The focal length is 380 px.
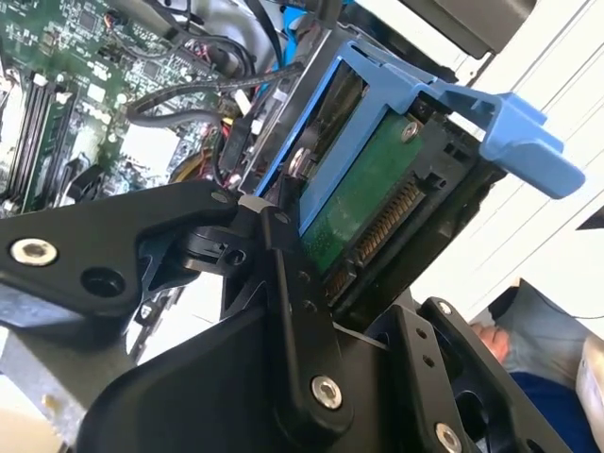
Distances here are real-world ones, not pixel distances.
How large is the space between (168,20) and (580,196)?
0.44 meters

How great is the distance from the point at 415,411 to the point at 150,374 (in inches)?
2.02

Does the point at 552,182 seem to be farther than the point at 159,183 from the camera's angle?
No

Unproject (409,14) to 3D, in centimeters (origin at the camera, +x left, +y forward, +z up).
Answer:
(-5.1, 17.3, 9.8)

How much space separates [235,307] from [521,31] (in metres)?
0.35

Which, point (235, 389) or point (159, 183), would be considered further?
point (159, 183)

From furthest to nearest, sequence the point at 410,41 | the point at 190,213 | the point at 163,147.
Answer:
the point at 163,147 > the point at 410,41 > the point at 190,213

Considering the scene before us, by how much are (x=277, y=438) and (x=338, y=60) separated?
161 mm

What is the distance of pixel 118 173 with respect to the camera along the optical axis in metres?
0.38

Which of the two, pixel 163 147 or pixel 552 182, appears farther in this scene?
pixel 163 147

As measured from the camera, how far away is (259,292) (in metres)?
0.10

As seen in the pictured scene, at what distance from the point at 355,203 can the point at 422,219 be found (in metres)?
0.02

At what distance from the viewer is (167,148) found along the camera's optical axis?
362 mm

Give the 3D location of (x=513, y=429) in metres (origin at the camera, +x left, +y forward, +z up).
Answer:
(-0.048, 0.084, -0.047)

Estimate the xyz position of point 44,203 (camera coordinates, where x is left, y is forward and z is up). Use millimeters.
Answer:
(267, 386, 22)

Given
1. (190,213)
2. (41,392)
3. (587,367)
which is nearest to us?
(41,392)

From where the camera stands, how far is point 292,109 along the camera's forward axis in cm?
21.6

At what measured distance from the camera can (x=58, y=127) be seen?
347 mm

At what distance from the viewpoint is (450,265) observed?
0.45 metres

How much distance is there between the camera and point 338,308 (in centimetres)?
11.2

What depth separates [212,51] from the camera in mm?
326

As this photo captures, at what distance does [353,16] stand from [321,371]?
0.18 metres

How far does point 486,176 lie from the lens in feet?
0.28
